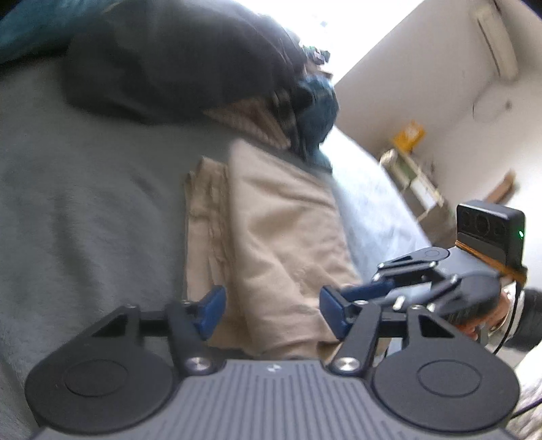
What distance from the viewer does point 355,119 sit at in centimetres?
189.8

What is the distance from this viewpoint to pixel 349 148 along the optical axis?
1032 millimetres

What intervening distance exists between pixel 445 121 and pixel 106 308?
112.38 inches

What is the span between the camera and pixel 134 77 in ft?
0.860

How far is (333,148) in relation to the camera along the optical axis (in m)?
0.809

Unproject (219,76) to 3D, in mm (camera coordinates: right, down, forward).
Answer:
(-86, -238, 341)

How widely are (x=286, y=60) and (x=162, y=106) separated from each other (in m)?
0.258

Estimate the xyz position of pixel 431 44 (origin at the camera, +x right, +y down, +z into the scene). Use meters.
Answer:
(1.329, -1.539, 1.371)

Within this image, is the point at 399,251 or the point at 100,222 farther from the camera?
the point at 399,251

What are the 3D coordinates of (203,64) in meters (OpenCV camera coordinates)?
(-0.107, -0.248, 0.315)

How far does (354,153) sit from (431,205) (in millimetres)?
1002

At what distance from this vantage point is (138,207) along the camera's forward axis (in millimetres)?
209

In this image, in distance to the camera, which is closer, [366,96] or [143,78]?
[143,78]

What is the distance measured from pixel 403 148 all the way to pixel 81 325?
7.485 feet

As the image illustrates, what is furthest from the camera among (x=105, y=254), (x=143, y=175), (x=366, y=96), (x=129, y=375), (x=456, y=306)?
(x=366, y=96)

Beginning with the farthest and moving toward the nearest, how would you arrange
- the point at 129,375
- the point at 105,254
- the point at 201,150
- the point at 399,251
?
the point at 399,251 > the point at 201,150 > the point at 105,254 > the point at 129,375

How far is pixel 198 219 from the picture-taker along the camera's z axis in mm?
230

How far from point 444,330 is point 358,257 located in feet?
1.174

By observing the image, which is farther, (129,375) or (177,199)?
(177,199)

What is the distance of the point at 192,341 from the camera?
68 mm

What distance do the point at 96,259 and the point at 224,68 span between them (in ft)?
1.114

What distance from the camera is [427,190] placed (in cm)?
163.2

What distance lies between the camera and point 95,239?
0.162 meters
